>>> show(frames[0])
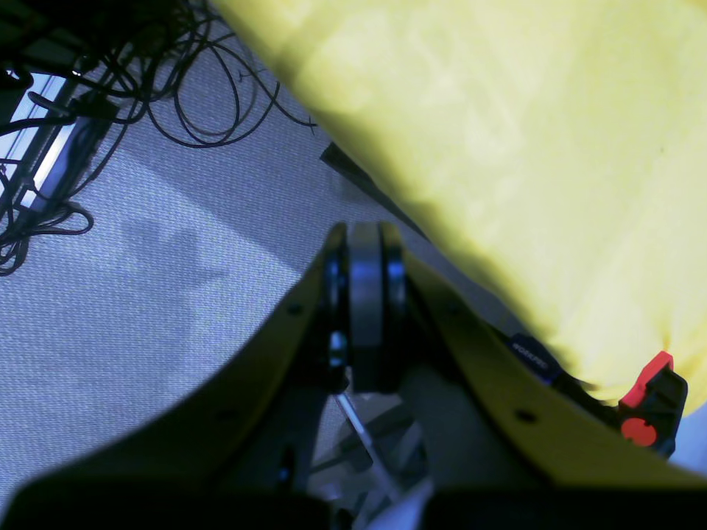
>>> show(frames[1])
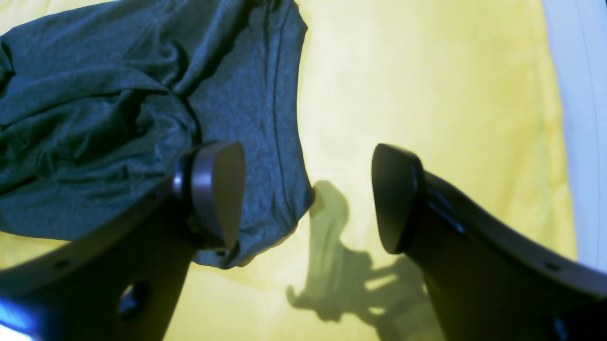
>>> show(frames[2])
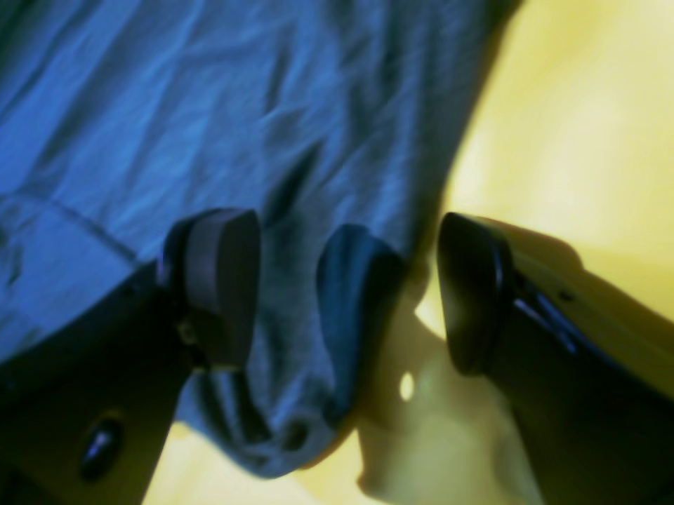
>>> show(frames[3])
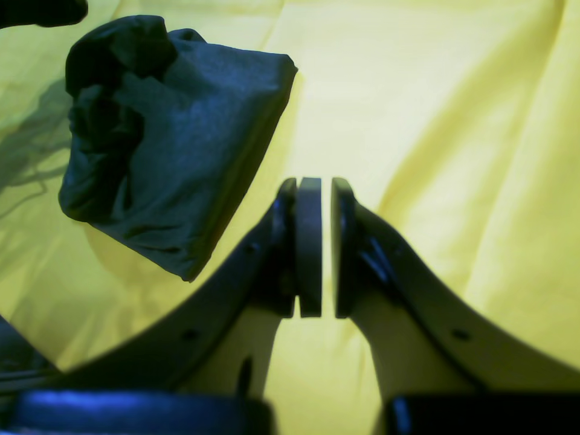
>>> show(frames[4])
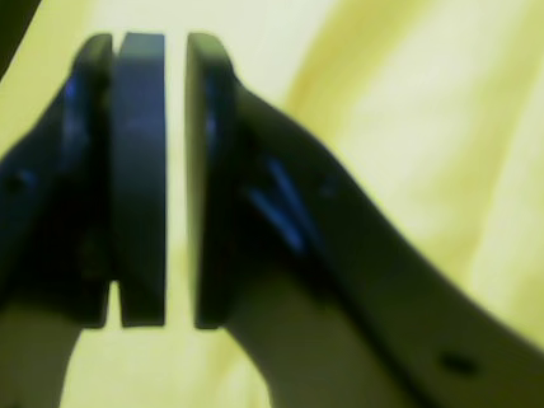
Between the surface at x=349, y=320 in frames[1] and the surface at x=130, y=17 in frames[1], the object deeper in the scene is the surface at x=130, y=17 in frames[1].
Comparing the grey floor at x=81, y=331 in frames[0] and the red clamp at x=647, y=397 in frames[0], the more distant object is the grey floor.
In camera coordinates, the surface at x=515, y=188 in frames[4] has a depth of 24 cm.
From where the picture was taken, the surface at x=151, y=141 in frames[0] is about 77 cm away.
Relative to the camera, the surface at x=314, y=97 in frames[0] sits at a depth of 14 cm.
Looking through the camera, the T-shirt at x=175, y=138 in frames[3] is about 29 cm away.
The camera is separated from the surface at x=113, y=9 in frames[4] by 27 cm.
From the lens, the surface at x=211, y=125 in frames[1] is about 22 cm away.
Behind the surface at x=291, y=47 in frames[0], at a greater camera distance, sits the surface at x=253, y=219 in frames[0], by 77 cm.
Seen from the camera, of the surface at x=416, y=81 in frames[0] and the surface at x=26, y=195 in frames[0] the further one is the surface at x=26, y=195 in frames[0].
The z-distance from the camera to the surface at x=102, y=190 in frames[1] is 23 cm.
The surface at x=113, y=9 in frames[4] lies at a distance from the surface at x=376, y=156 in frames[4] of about 12 cm.
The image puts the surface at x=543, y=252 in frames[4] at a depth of 23 cm.
